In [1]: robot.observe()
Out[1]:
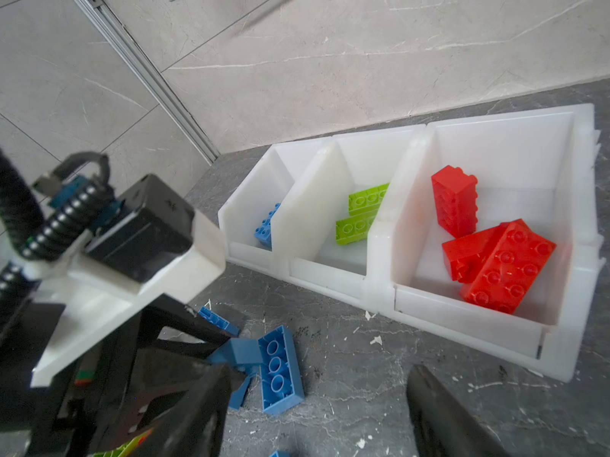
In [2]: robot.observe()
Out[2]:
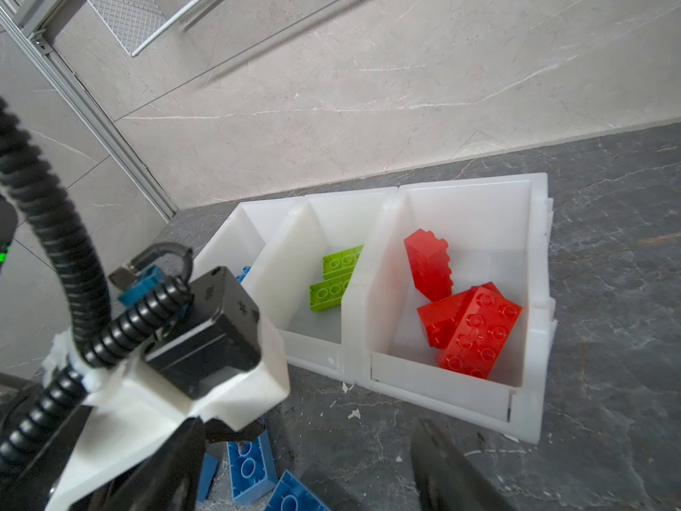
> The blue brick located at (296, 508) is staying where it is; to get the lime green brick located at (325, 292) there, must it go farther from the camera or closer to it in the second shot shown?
closer
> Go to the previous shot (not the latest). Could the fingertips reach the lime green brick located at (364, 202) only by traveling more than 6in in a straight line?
Yes.
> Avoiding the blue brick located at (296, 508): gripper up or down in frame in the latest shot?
up
